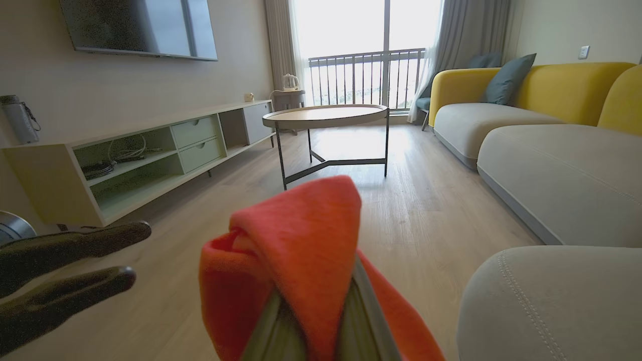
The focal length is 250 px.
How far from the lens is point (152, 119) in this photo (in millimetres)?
1626

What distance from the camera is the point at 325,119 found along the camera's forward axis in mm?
1275

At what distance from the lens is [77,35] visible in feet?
3.897

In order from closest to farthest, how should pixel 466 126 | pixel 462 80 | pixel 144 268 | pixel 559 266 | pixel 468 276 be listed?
pixel 559 266 < pixel 468 276 < pixel 144 268 < pixel 466 126 < pixel 462 80

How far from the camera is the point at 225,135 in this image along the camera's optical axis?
2144 mm

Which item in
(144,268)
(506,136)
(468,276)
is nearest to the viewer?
(468,276)

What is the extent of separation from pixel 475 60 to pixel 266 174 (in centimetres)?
267.7

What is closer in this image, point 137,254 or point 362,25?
point 137,254

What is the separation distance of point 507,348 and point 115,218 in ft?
4.582

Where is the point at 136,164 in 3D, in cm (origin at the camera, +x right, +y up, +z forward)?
(-92.4, 7.1, 122.3)

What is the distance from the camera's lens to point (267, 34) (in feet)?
10.898

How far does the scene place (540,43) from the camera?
83.95 inches

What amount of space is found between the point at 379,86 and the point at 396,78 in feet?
0.834

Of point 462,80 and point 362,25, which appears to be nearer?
point 462,80

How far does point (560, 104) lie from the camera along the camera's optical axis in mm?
1477

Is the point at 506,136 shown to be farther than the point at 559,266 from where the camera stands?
Yes

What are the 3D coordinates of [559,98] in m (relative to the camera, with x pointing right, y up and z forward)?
(1.489, 0.497, 1.480)

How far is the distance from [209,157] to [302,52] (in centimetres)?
239.9

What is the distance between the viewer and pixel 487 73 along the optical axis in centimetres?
223.1

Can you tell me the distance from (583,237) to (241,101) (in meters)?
2.789

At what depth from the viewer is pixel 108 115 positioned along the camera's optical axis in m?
1.394

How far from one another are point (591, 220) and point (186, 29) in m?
2.531

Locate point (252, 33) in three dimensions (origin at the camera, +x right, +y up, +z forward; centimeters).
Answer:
(-82.4, 175.7, 298.2)
